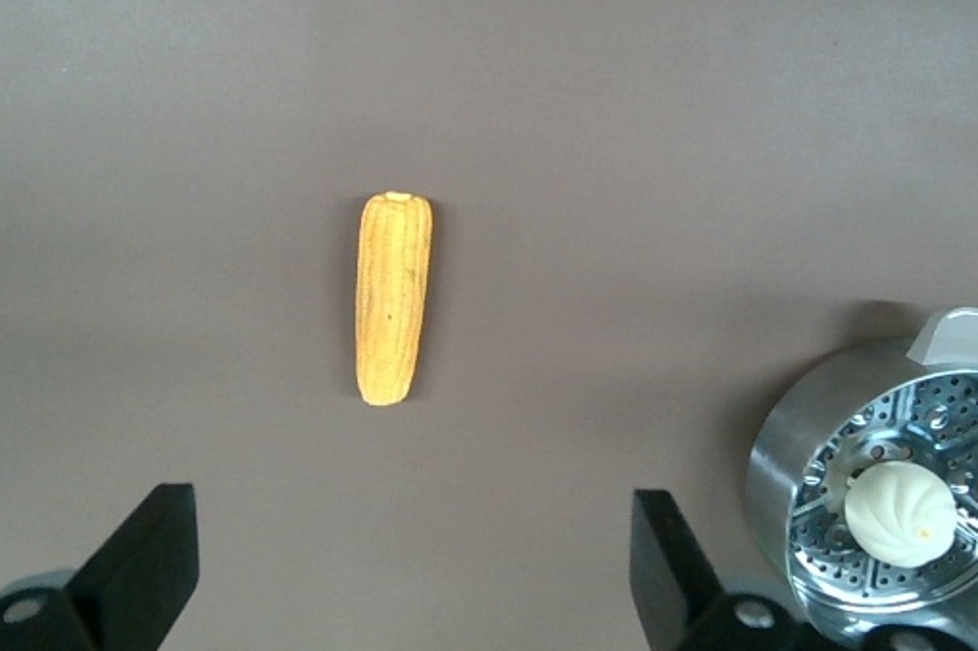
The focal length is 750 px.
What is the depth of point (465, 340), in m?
0.569
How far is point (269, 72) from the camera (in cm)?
53.5
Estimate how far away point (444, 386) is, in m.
0.575
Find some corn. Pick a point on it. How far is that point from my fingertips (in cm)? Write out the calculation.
Where the fingertips would meet: at (420, 507), depth ≈ 16.4 cm
Corn: at (392, 298), depth ≈ 52.2 cm
Ahead = object depth - fingertip depth = 52.2 - 16.4 = 35.8 cm
Right of the fingertips ≈ -4.3 cm
Down from the fingertips ≈ -1.7 cm
Total distance = sqrt(ahead^2 + right^2 + down^2) = sqrt(35.8^2 + (-4.3)^2 + (-1.7)^2) = 36.1 cm
